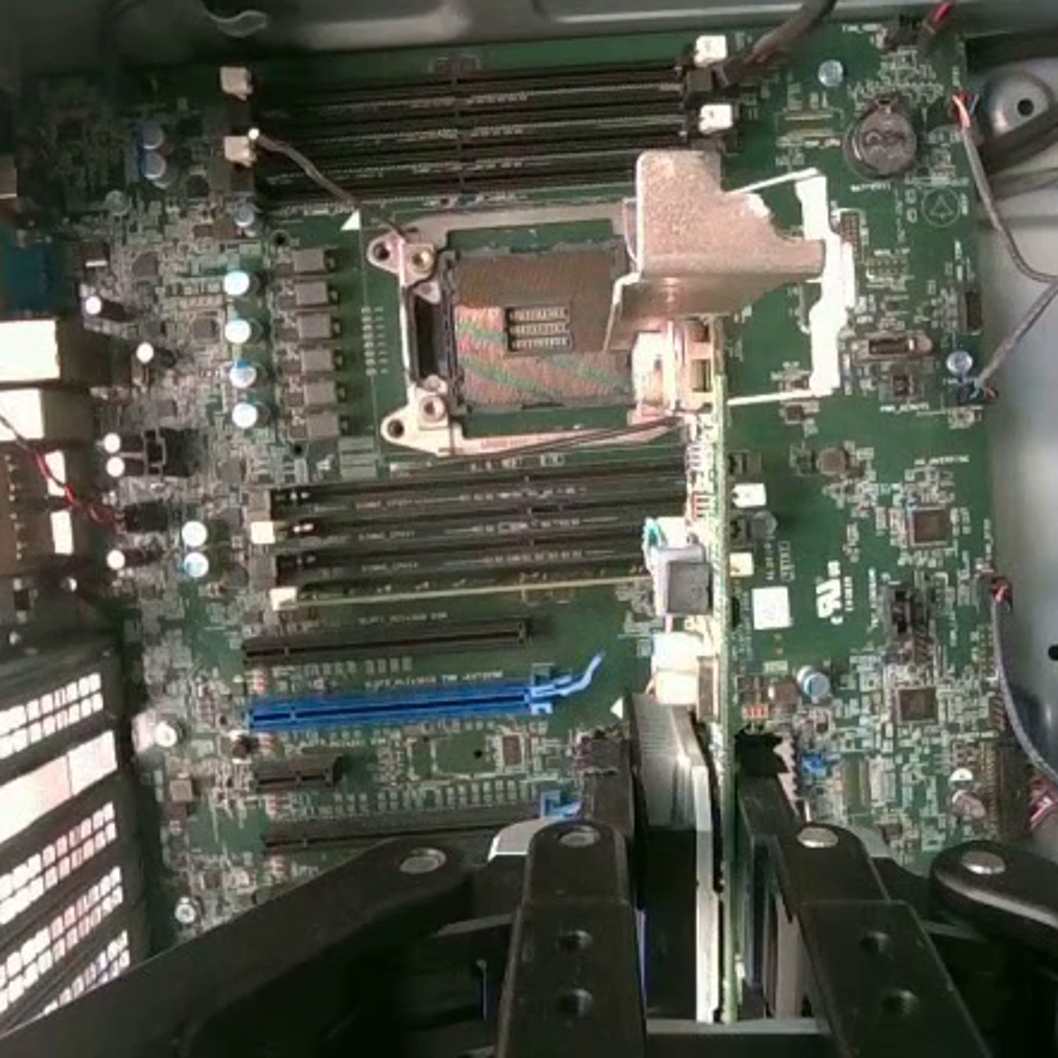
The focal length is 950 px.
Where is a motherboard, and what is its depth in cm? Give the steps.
Pixel: (568, 422)
Edge pixels: (41, 512), (986, 433)
Apparent size = sqrt((986 - 41)^2 + (512 - 433)^2) = 948 px
Real size ≈ 29.7 cm
Depth = focal length * real size / apparent size = 950 * 29.7 / 948 = 29.8 cm
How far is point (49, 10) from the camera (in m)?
0.259
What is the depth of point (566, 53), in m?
0.295
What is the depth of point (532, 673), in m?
0.303
